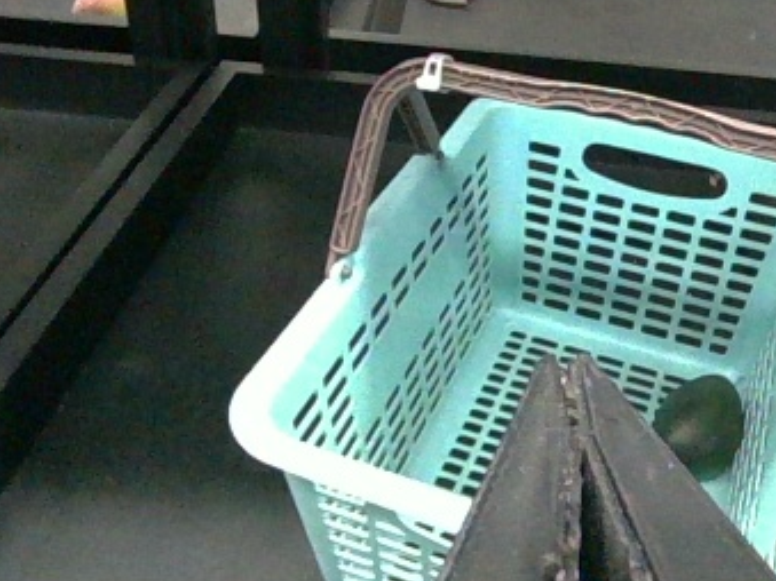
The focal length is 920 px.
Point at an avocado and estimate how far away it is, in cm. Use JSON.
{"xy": [703, 422], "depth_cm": 61.4}
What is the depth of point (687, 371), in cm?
72.5
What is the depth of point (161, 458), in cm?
63.4
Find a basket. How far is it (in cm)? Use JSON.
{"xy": [646, 225], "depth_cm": 69.7}
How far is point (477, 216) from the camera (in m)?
0.687
